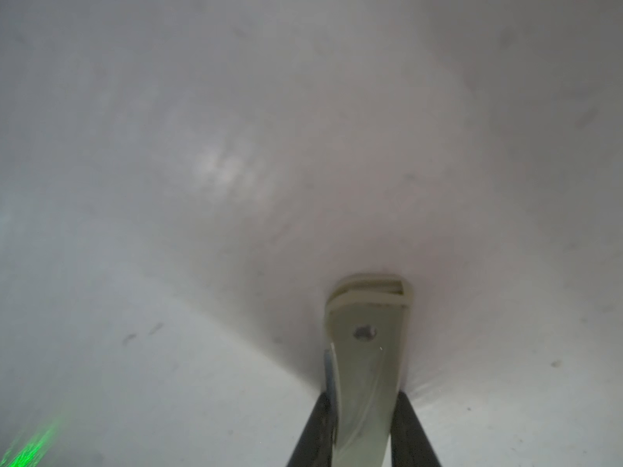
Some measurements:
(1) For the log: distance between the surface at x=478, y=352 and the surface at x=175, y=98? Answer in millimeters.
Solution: Measured point to point, the surface at x=478, y=352 and the surface at x=175, y=98 are 97 millimetres apart.
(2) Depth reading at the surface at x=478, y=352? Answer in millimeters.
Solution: The surface at x=478, y=352 sits 75 millimetres from the camera.
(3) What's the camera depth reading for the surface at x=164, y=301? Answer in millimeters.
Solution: The surface at x=164, y=301 has a depth from the camera of 72 millimetres.
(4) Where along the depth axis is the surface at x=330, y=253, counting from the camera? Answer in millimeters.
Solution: The surface at x=330, y=253 lies at roughly 61 millimetres from the camera.
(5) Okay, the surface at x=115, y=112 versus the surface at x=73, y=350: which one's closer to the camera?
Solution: The nearer to the camera, of the surface at x=115, y=112 and the surface at x=73, y=350, is the surface at x=115, y=112.
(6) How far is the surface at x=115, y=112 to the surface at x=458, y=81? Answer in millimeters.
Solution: Going straight from the surface at x=115, y=112 to the surface at x=458, y=81 covers 61 millimetres.
